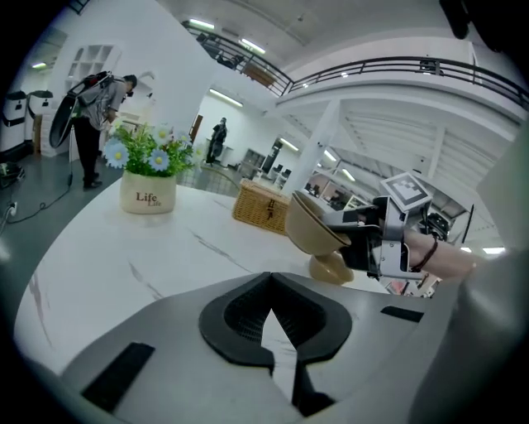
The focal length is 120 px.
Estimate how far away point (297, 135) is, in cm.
436.4
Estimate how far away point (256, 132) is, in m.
4.099
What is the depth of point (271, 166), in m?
4.495
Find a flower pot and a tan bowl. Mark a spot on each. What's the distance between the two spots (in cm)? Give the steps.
Flower pot: pixel (162, 190), depth ≈ 20.0 cm
Tan bowl: pixel (312, 238), depth ≈ 14.9 cm
Gap across the image ≈ 27.1 cm
Depth gap = 20.0 - 14.9 = 5.1 cm
Distance = √(gap across the image² + depth gap²) = √(27.1² + 5.1²) = 27.6 cm
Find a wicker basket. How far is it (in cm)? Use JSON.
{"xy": [259, 206], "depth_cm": 33.9}
